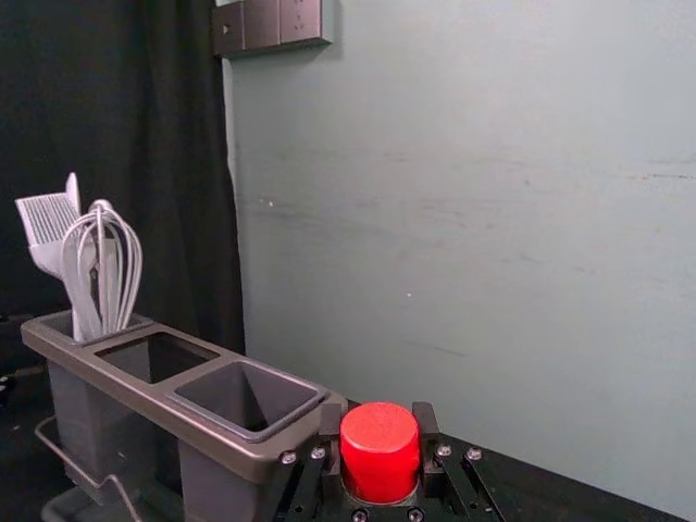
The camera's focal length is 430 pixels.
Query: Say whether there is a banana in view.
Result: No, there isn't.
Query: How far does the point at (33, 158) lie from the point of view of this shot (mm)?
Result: 718 mm.
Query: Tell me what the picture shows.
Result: A black gripper holds a red cylindrical object near a grey holder with three compartments, one of which contains a whisk and other pale utensils.
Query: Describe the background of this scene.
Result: There is a scuffed, pale grey-green wall with dark fabric hanging to its left.
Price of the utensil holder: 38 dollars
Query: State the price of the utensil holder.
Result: The utensil holder costs 38 dollars.
